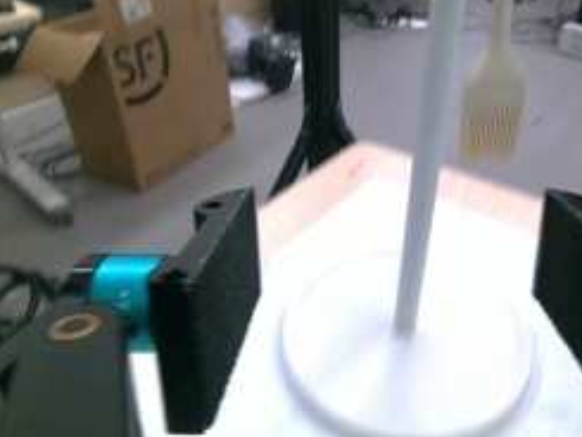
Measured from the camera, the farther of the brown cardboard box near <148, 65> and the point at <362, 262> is the brown cardboard box near <148, 65>.
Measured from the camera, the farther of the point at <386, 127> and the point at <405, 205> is the point at <386, 127>.
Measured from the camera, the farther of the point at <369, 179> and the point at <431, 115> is the point at <369, 179>.
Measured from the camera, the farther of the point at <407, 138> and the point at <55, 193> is the point at <407, 138>.
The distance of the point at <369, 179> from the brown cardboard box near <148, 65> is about 121.9 centimetres.
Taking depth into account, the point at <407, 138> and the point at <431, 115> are 182.9 centimetres apart.
